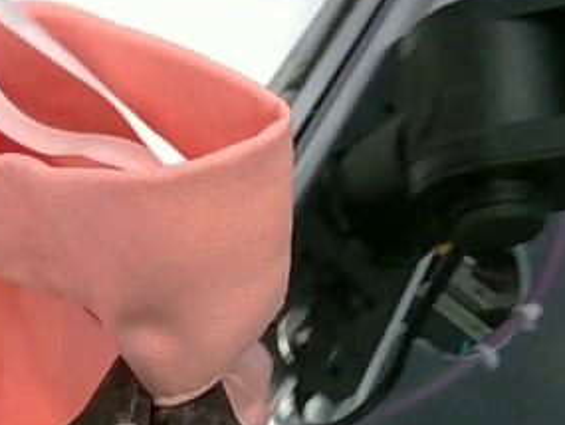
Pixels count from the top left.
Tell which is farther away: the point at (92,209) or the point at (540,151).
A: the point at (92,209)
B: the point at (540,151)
B
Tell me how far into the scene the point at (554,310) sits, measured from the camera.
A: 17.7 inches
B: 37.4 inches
A
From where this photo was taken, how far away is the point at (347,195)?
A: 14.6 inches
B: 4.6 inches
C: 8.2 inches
A
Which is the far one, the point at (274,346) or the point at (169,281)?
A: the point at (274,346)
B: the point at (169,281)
A
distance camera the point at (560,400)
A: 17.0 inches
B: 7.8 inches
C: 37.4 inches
A
